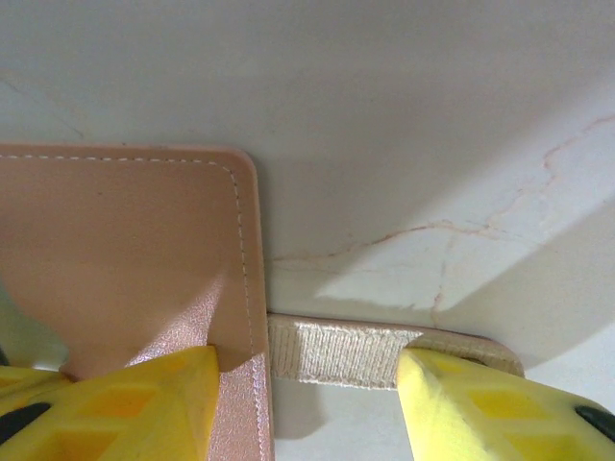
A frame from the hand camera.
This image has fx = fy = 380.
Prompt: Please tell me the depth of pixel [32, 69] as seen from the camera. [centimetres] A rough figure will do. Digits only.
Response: 7

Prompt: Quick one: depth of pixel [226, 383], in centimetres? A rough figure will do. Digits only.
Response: 10

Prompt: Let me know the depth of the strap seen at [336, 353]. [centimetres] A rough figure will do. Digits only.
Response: 9

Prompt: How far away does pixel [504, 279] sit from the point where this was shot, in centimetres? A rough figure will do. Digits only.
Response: 8

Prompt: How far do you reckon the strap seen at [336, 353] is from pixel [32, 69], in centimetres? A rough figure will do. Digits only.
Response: 9

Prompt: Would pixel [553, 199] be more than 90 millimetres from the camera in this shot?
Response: no

